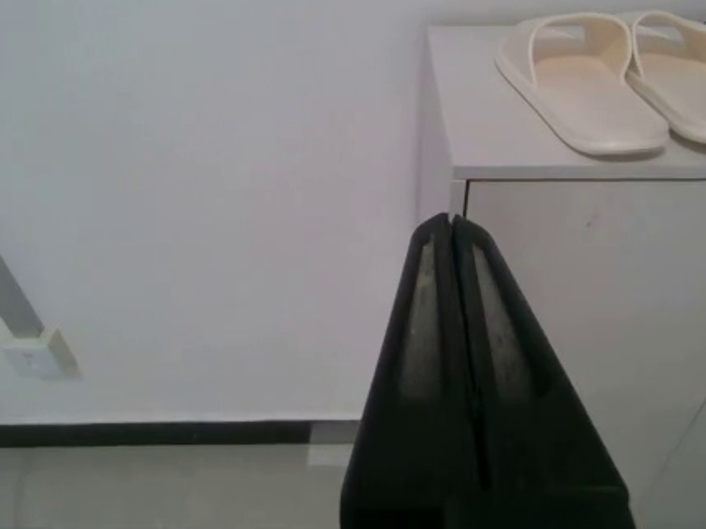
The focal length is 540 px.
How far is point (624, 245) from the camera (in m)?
0.310
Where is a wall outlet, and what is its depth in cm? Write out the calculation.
Position in the image: (38, 356)
Opposite edges: (15, 368), (68, 349)
Apparent span = sqrt((68 - 15)^2 + (368 - 349)^2) = 56 px
Physical span: about 7.1 cm
Depth = focal length * physical span / apparent span = 540 * 7.1 / 56 = 68.5 cm
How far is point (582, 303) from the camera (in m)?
0.339
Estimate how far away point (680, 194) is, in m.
0.291
